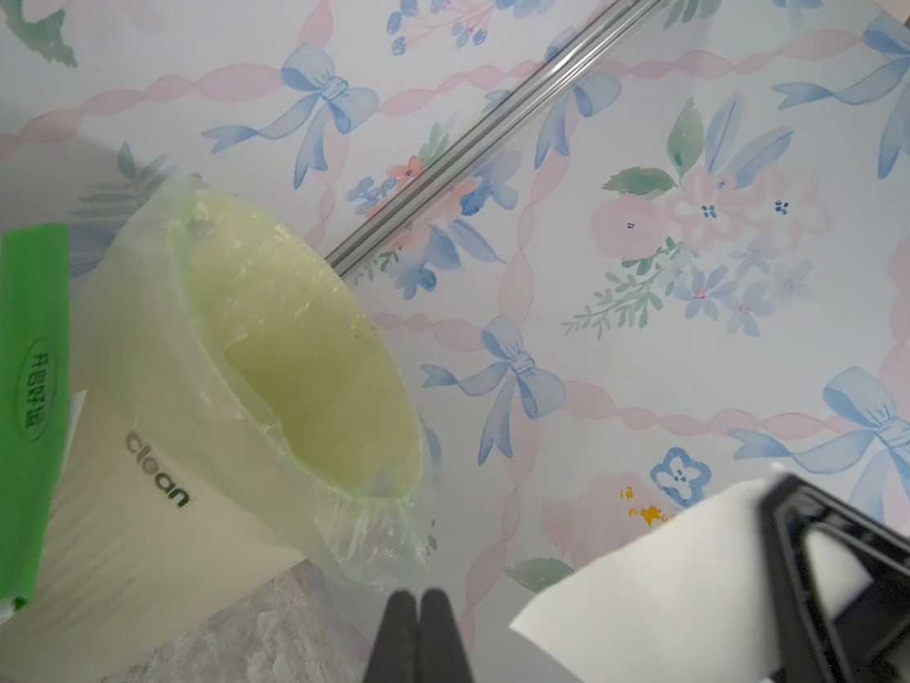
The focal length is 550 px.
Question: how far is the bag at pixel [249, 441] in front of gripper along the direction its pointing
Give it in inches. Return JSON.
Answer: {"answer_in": 6.5}

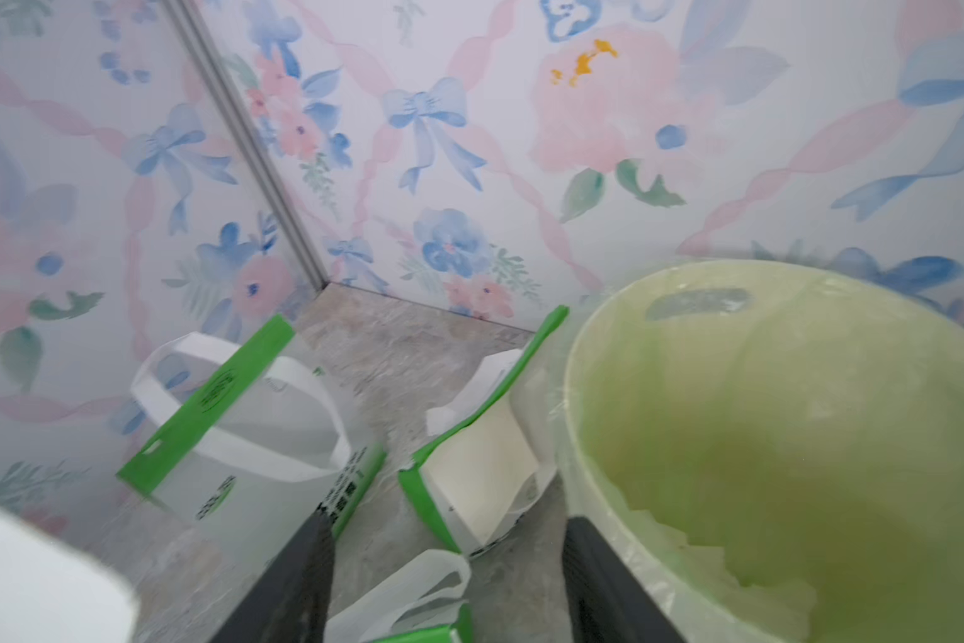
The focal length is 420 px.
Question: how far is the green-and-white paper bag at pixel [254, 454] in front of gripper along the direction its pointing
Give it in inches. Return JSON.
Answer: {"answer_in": 9.8}

